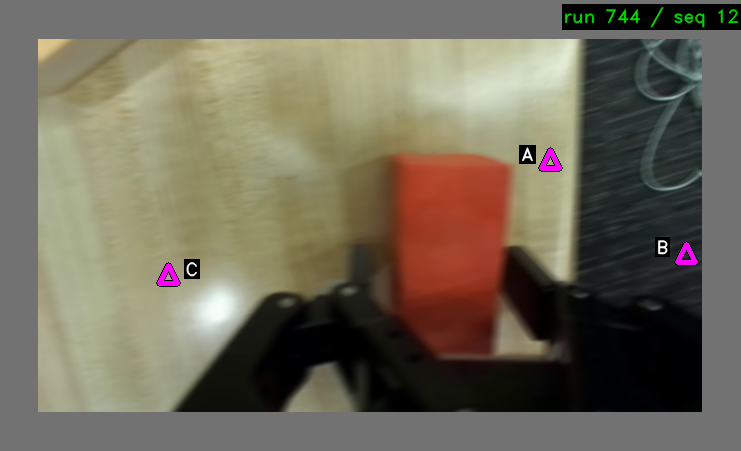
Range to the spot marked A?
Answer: 167 millimetres.
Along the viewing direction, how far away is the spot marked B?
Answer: 1259 millimetres.
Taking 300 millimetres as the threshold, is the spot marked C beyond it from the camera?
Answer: No.
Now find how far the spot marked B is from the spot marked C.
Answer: 1575 millimetres.
